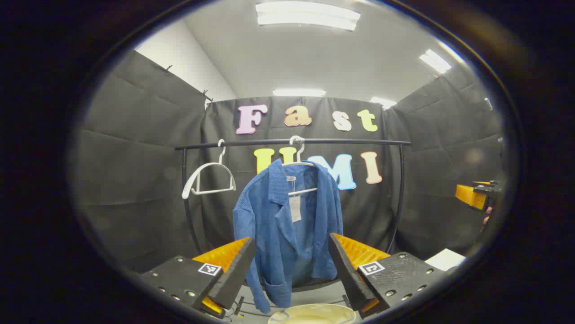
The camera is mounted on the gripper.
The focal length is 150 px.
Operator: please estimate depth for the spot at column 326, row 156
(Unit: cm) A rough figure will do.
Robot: 109 cm.
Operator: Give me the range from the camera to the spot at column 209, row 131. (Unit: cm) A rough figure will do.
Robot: 114 cm.
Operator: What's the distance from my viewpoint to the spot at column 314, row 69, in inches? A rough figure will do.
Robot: 80 in.
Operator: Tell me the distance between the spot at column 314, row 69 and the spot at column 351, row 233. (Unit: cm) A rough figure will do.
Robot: 280 cm.
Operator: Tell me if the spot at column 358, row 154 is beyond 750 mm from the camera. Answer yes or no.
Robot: Yes.
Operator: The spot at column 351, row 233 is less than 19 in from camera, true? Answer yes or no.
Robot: No.
